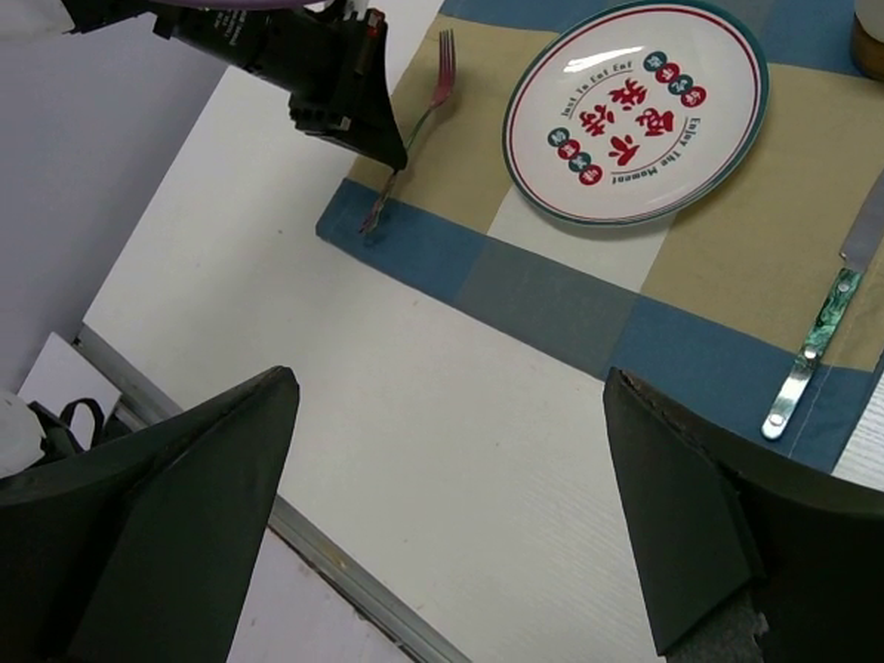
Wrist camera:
**Which way is the plate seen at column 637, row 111 from the gripper, left or right?**
Right

**Which way is the placemat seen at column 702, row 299 from the gripper, left or right?**
Right

**Which way is the knife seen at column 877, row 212 from the gripper, left or right?**
Right

**Advance the TCP 700 mm along its approach direction: would it remain short of the plate?**
No

**How much more must the gripper move forward for its fingers to be level with the placemat?**
Approx. 175 mm

**How far forward until the jaws are level with the knife?**
Approx. 197 mm

